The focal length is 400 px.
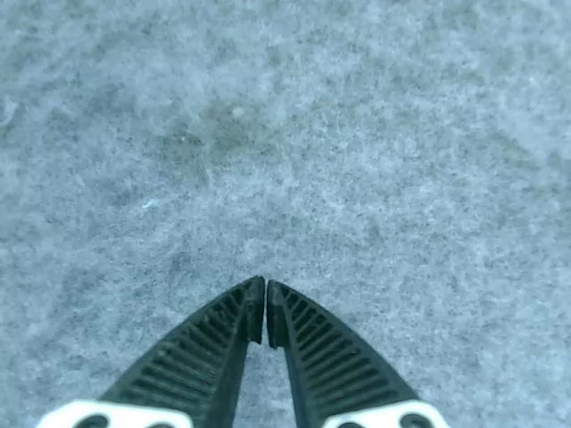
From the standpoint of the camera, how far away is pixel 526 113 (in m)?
0.139

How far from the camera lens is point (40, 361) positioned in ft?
0.457

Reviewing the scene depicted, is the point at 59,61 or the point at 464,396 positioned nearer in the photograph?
the point at 464,396

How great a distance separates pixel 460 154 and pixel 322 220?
5.3 cm

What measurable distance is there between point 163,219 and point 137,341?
4.3 cm

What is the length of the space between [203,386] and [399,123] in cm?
10.6

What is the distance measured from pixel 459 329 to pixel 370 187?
55 mm

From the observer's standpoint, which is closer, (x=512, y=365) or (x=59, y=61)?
(x=512, y=365)

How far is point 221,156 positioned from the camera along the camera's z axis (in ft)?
0.478

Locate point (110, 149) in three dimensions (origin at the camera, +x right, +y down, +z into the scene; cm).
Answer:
(-6.9, -2.4, 15.0)

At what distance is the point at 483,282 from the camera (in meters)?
0.132

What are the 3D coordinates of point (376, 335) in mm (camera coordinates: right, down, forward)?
(27, 40, 132)

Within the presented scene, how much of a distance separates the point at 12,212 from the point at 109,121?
4.9 cm

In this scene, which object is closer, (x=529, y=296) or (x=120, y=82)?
(x=529, y=296)

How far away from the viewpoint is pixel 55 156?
151 millimetres

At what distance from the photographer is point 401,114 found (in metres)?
0.143

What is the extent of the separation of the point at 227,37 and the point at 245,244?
0.079 meters

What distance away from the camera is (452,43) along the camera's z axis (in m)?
0.145

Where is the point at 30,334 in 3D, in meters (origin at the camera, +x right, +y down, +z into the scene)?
(-0.093, 0.042, 0.141)

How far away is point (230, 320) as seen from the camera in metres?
0.106

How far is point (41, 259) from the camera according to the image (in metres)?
0.145
